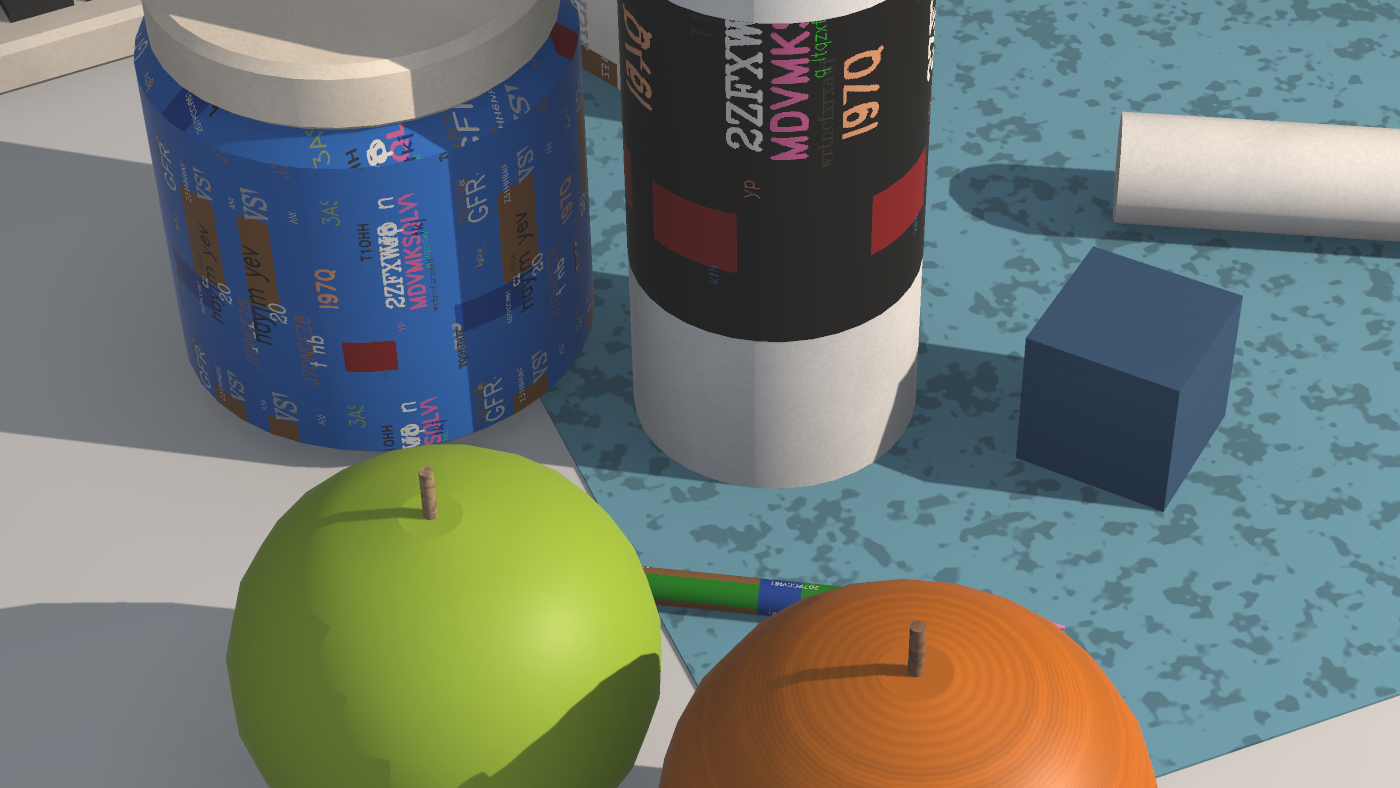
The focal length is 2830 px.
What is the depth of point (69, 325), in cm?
62.3
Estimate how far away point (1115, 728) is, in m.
0.45
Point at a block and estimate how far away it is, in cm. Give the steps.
Location: (1127, 377)
Edge pixels: (1089, 484), (1161, 269)
Size in pixels = √((1161 - 1089)² + (484 - 269)²) = 227 px
True size ≈ 4.6 cm
Depth = focal length · true size / size in pixels = 2830 · 4.6 / 227 = 57.3 cm
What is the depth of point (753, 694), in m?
0.45
